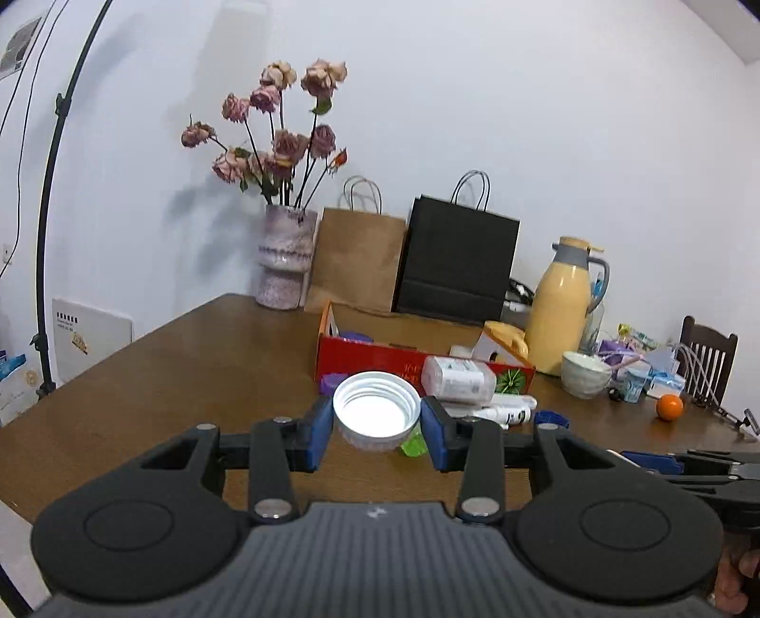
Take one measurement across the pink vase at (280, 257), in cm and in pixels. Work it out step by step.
True size: about 12.4 cm
Edge pixels: (258, 254), (311, 262)
Size in the image = sqrt((311 - 258)^2 + (262 - 254)^2) = 54 px
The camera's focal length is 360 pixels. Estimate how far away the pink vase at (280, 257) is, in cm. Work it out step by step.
Distance = focal length * true size / size in the image = 360 * 12.4 / 54 = 82.7 cm
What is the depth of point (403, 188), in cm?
85.3
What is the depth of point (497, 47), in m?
0.76
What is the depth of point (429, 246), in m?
0.79
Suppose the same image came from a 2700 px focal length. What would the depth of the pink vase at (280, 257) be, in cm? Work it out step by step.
Distance = focal length * true size / size in the image = 2700 * 12.4 / 54 = 620.0 cm
